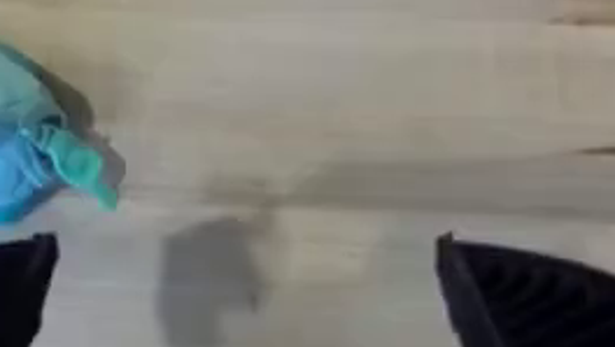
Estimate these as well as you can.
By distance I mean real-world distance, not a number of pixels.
What distance is there between pixel 87,161 and pixel 490,210? Reply in plain English.
=> Pixel 490,210 lies at a distance from pixel 87,161 of about 18.4 centimetres.
What distance is there between pixel 506,54 and pixel 194,173? Reply in plain English.
=> Pixel 194,173 lies at a distance from pixel 506,54 of about 15.6 centimetres.
What distance is there between pixel 331,199 and pixel 613,192? Reply in plain English.
=> Pixel 613,192 lies at a distance from pixel 331,199 of about 12.9 centimetres.
Report the depth value at pixel 331,199. Reply in plain English.
=> The camera sees pixel 331,199 at a depth of 39.8 centimetres.
If I'm looking through this camera, how far away is pixel 490,210? Reply in plain English.
=> The photo places pixel 490,210 at a depth of 40.2 centimetres.
